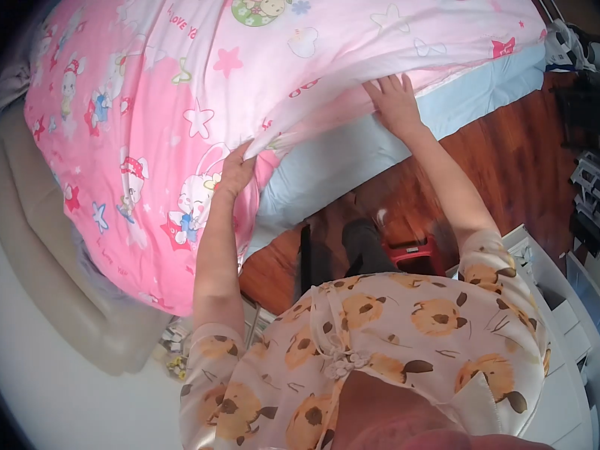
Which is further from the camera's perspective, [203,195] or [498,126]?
[498,126]

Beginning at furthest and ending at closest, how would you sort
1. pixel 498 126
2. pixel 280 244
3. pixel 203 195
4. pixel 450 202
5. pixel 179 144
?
pixel 280 244 → pixel 498 126 → pixel 203 195 → pixel 179 144 → pixel 450 202

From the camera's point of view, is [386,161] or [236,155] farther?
[386,161]

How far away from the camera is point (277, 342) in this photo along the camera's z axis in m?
0.289

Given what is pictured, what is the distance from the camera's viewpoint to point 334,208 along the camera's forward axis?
1078 mm

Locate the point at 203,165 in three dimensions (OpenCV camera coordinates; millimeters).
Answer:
(-247, -152, 539)

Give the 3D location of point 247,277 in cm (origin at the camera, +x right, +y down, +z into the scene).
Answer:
(-33.5, 33.1, 141.5)

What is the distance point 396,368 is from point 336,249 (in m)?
0.957

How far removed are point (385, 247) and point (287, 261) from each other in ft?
1.821

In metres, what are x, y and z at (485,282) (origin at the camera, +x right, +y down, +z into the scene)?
(0.224, 0.068, 0.207)

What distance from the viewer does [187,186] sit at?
1.904 ft

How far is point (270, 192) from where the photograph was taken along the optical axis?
24.24 inches

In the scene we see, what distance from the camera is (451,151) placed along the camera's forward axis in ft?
2.973

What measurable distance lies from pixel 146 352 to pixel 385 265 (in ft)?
4.494

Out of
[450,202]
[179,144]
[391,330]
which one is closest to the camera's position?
[391,330]

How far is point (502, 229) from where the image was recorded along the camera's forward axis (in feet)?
3.294

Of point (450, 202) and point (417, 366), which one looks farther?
point (450, 202)

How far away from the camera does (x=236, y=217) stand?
1.811 feet

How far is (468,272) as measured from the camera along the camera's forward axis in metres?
0.248

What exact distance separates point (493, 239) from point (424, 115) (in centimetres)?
38.3

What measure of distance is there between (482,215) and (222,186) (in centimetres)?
45.9

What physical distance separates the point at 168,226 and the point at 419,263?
1209 millimetres

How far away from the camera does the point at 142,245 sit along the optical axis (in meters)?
0.676
